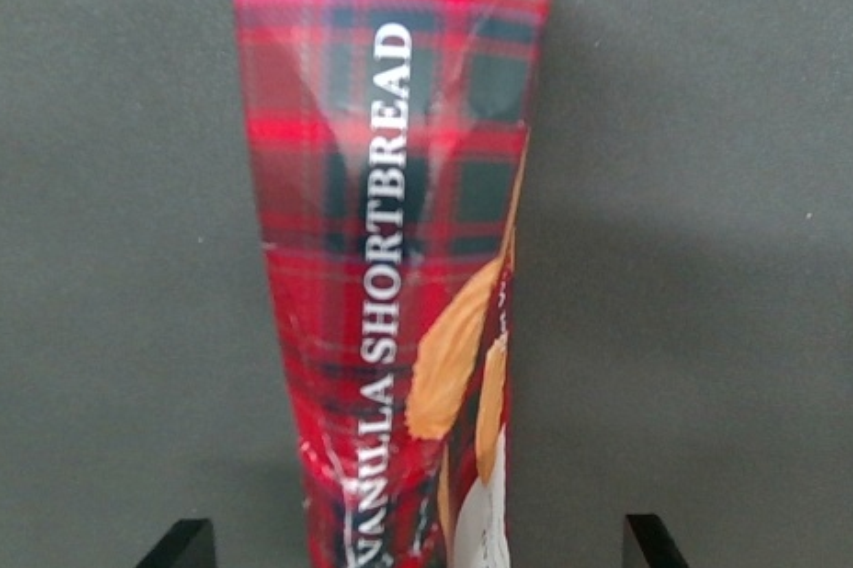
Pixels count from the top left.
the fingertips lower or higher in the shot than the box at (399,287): lower
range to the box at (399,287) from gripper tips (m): 0.10
